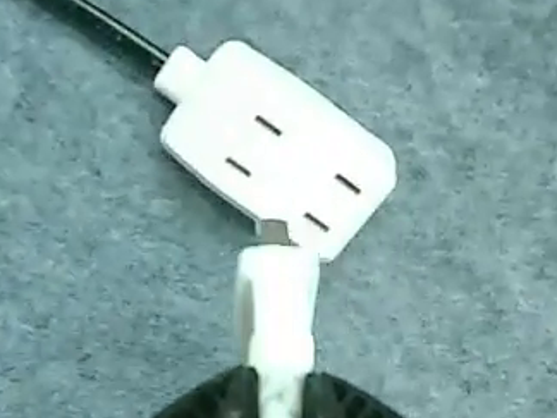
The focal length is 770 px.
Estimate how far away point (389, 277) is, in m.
0.203
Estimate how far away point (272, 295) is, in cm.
13.6
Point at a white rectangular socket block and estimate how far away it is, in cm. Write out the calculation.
Position in the image: (253, 131)
Edges: (163, 64), (368, 218)
Span in the image = sqrt((368 - 163)**2 + (218 - 64)**2) = 256 px
Actual span ~ 5.6 cm
Distance = focal length * actual span / span in the image = 770 * 5.6 / 256 = 16.8 cm
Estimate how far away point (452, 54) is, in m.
0.178
